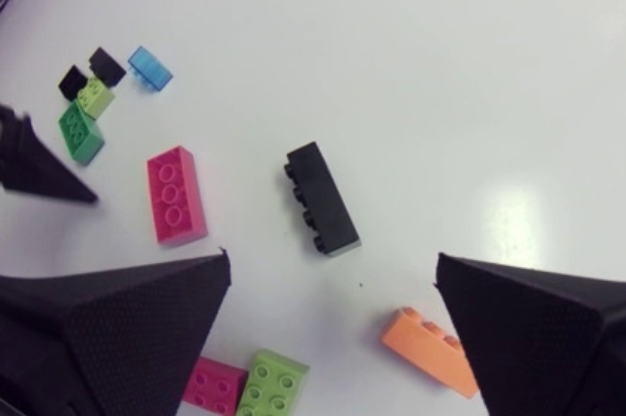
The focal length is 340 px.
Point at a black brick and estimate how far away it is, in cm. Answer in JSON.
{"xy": [321, 196], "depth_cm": 18.7}
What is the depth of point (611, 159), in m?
0.198
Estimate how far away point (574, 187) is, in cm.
19.7
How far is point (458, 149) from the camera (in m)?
0.217
